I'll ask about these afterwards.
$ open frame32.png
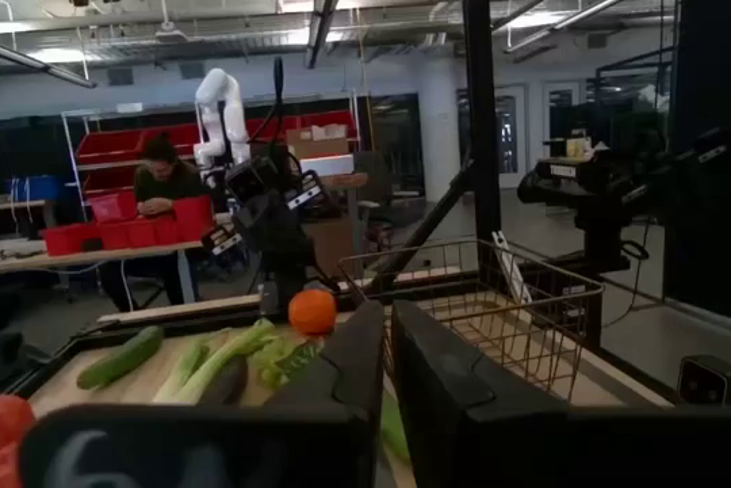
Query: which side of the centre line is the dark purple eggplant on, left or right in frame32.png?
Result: Left.
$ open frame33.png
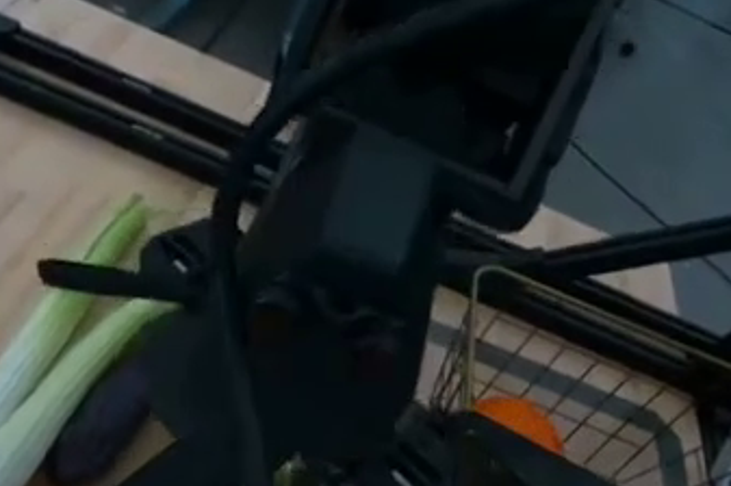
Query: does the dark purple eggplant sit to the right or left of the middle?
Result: Left.
